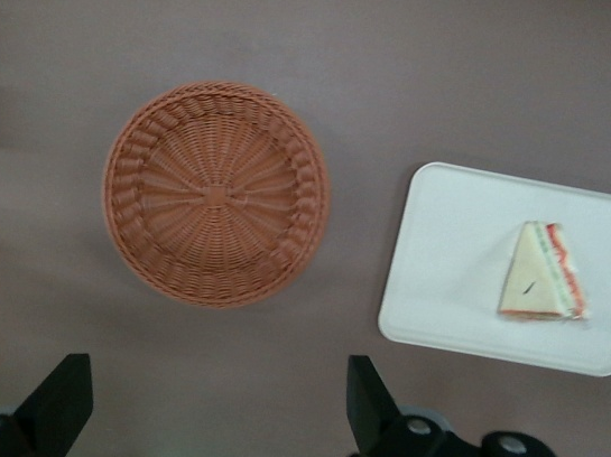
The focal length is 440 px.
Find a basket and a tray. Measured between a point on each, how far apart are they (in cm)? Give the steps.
Basket: at (215, 195), depth ≈ 60.3 cm
Tray: at (465, 214), depth ≈ 61.5 cm
Offset across the image ≈ 35.4 cm
Depth offset = 61.5 − 60.3 = 1.2 cm
Straight-line distance = √(offset across the image² + depth offset²) = √(35.4² + 1.2²) = 35.4 cm
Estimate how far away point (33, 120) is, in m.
0.601
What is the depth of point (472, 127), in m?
0.601
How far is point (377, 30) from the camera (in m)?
0.582
